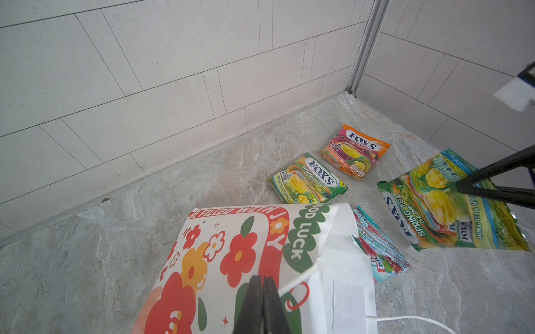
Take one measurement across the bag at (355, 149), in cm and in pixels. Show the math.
True span ≈ 11.7 cm
Edges: (337, 134), (372, 164)
Apparent span = √((372 − 337)² + (164 − 134)²) = 46 px
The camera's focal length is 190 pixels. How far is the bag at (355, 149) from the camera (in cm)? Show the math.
Depth = focal length × true span ÷ apparent span = 190 × 11.7 ÷ 46 = 48.3 cm
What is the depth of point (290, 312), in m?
0.082
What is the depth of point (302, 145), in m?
0.554
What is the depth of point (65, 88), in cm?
34.1
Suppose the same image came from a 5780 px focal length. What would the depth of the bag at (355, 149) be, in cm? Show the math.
Depth = focal length × true span ÷ apparent span = 5780 × 11.7 ÷ 46 = 1470.1 cm
